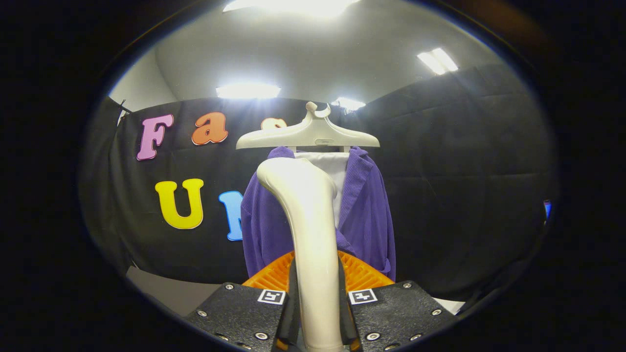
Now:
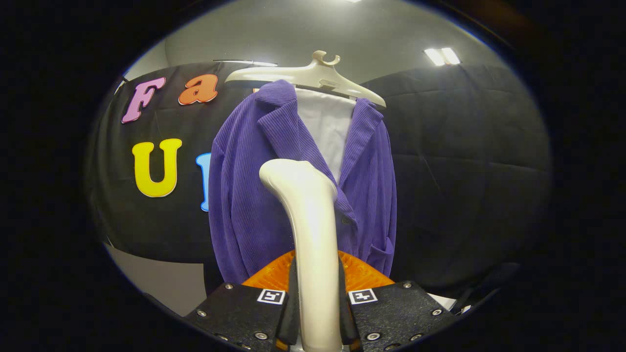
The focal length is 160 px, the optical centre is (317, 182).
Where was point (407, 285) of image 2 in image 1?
on the gripper
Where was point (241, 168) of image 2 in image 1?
[266, 225]
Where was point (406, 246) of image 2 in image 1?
[416, 260]
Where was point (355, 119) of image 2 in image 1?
[349, 173]
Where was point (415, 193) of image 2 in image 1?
[420, 212]
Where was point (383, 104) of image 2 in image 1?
[377, 144]
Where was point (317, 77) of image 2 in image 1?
[312, 135]
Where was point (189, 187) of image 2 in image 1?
[215, 221]
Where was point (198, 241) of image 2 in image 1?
[227, 266]
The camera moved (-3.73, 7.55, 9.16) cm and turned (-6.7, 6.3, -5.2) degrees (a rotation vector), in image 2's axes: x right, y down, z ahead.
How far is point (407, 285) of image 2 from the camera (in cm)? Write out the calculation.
In image 1: it moves with the camera, so can't triangulate
Depth by eye ≈ 5.8 cm
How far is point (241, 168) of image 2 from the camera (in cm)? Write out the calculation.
In image 1: (266, 225)
Lens distortion: too large to triangulate
Depth by eye ≈ 20.6 cm
